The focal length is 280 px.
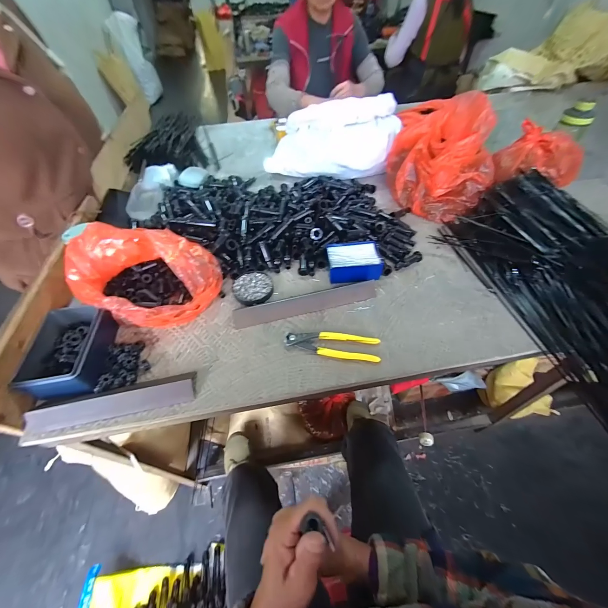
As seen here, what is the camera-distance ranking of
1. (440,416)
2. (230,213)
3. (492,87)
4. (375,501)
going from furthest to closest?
(492,87)
(440,416)
(230,213)
(375,501)

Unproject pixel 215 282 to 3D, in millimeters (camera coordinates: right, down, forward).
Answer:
(-179, -43, 562)

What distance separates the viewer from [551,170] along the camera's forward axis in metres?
0.717

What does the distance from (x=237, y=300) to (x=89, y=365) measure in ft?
0.866

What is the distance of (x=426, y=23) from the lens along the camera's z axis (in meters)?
1.850

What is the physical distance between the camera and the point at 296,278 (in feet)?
2.025

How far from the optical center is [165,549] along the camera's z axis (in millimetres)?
954

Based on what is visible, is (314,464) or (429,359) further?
(314,464)

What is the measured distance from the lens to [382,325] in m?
0.523

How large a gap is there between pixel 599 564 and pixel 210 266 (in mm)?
1717

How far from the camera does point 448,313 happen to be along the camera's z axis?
546 mm

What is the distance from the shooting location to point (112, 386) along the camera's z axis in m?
0.455

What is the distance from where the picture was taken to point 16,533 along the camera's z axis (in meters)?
1.037

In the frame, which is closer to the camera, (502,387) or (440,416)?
(502,387)

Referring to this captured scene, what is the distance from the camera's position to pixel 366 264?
577 mm

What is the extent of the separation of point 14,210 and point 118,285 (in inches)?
11.36

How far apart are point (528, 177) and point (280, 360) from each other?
29.02 inches

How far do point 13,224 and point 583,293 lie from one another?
1140 mm

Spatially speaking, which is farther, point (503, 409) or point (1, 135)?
point (503, 409)

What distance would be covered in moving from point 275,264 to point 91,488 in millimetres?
1187

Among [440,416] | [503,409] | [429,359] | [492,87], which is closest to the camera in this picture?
[429,359]

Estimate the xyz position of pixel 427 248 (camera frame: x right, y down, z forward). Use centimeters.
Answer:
(29.5, -13.2, 66.7)

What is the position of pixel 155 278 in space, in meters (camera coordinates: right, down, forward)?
(-0.307, -0.052, 0.574)
